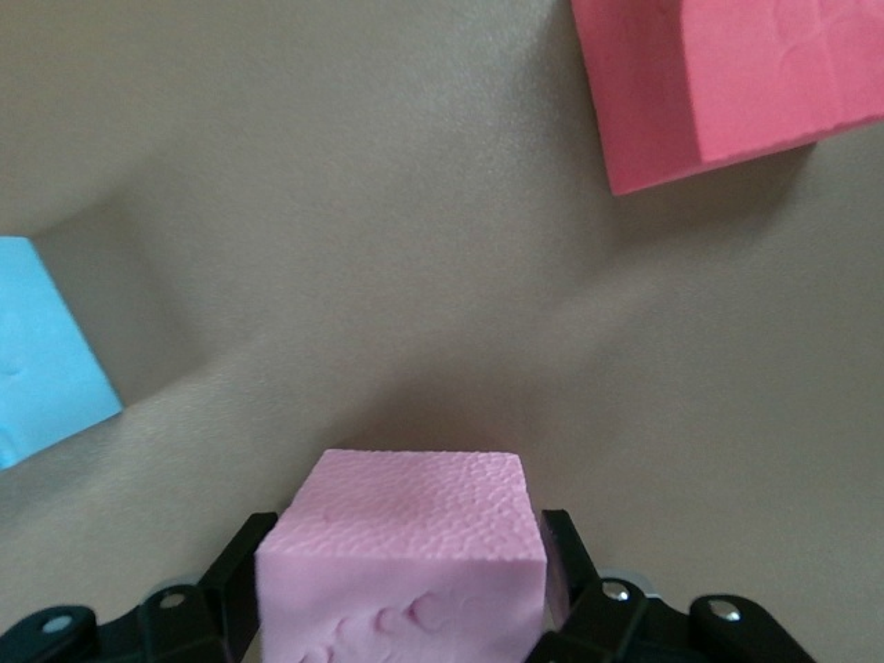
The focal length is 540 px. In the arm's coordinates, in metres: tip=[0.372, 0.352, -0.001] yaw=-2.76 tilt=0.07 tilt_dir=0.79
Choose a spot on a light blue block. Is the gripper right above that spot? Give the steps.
Light blue block: pixel (57, 392)
Going straight down, the gripper lands at: (410, 528)
Offset right in the image ≈ -0.094 m
Offset up in the image ≈ 0.047 m
Image right, in the arm's axes = (cos(yaw), sin(yaw)) = (cos(-2.76), sin(-2.76)) = (-0.928, -0.372)
Image up, in the arm's axes = (-sin(yaw), cos(yaw)) = (0.372, -0.928)
Move = offset right × image right + offset up × image up = -0.094 × (-0.928, -0.372) + 0.047 × (0.372, -0.928) = (0.105, -0.009) m
New position = tip + move = (0.372, 0.352) + (0.105, -0.009) = (0.477, 0.343) m
Distance to move = √(0.105² + (-0.009)²) = 0.105 m
Lined up (within 0.02 m)? 0.105 ≥ 0.02, so no
